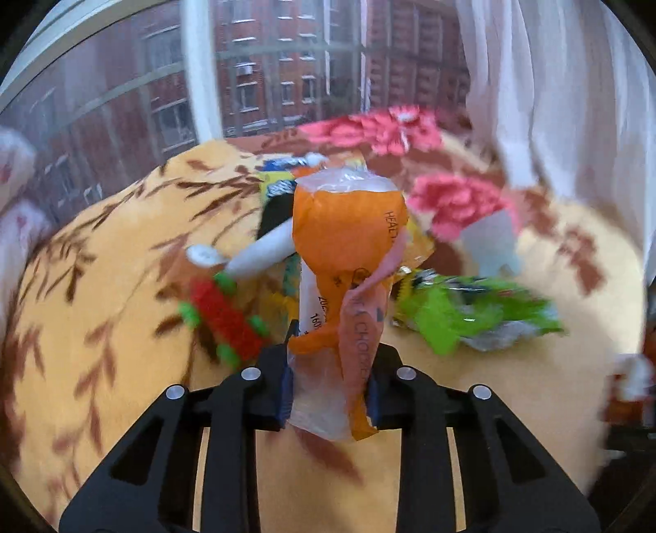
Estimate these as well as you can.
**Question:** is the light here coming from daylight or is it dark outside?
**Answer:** it's daytime, with daylight coming in through the windows.

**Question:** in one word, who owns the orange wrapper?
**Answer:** unknown

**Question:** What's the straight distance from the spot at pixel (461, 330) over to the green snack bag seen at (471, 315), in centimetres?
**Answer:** 1.5 centimeters

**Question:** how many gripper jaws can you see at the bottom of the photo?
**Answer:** two jaws

